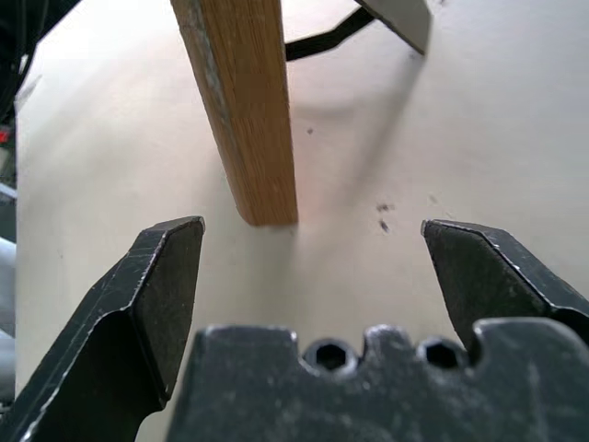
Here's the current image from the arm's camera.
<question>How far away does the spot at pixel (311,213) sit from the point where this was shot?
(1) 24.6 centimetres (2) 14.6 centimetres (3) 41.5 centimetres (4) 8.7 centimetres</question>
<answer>2</answer>
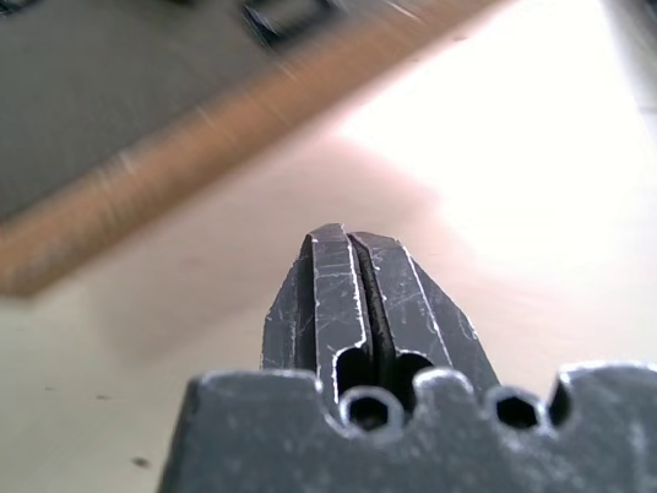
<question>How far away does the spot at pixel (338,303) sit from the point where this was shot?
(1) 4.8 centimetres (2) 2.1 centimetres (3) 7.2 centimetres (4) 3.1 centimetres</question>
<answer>3</answer>
